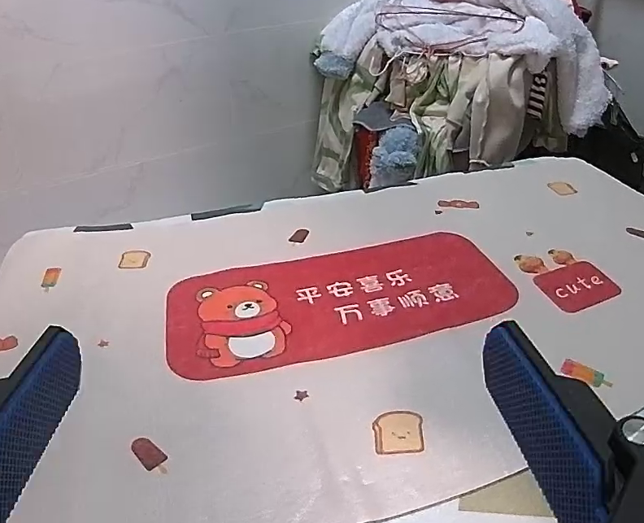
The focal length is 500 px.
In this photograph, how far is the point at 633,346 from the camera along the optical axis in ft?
1.42

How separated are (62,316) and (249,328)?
220 mm

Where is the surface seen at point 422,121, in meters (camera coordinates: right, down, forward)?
(0.233, -0.312, 1.094)

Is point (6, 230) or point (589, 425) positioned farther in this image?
point (6, 230)

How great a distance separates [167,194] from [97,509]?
1.10 meters

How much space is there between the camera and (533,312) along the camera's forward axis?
19.65 inches

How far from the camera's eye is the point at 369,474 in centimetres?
35.9

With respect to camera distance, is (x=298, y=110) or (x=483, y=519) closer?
(x=483, y=519)

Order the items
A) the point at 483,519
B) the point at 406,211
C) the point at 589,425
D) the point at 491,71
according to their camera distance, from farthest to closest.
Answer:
the point at 491,71
the point at 406,211
the point at 483,519
the point at 589,425

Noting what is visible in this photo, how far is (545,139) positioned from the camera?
107.1 cm

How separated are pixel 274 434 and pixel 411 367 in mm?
141

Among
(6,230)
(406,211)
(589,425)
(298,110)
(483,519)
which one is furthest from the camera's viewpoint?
(298,110)

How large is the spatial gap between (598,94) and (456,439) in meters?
0.92

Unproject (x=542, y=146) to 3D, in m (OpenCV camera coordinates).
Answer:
(0.532, -0.256, 1.091)

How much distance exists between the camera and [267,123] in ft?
4.50

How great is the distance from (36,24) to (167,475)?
3.528 ft

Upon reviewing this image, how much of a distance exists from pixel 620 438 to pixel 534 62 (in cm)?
102.9

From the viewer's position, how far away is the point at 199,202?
1382 millimetres

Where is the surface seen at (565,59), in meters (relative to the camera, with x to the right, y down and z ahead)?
(0.545, -0.416, 0.940)

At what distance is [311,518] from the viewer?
1.079ft

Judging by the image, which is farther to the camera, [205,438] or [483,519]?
[205,438]

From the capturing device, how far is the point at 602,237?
0.60m

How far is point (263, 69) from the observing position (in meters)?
1.29
